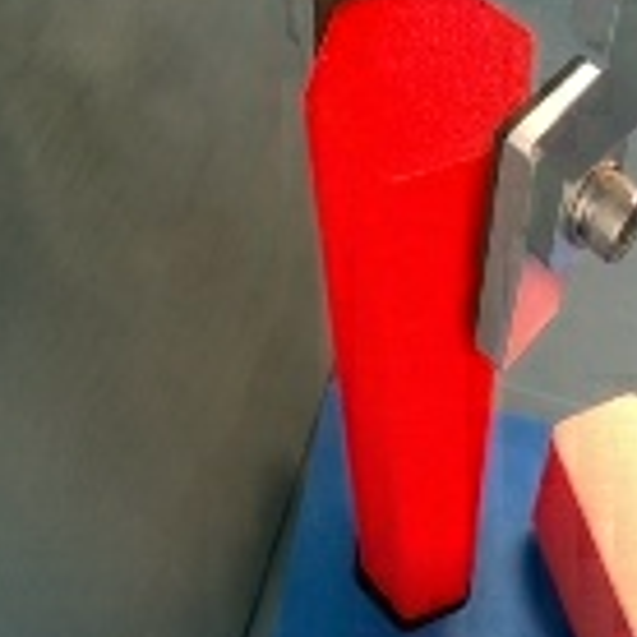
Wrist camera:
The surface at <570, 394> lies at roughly 12.6in from the camera.
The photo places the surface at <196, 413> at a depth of 11.1in.
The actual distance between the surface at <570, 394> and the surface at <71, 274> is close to 8.4in.
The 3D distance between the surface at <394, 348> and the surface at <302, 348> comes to 7.2in.
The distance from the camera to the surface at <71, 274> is 10.2in.
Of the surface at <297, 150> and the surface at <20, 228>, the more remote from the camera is the surface at <297, 150>.
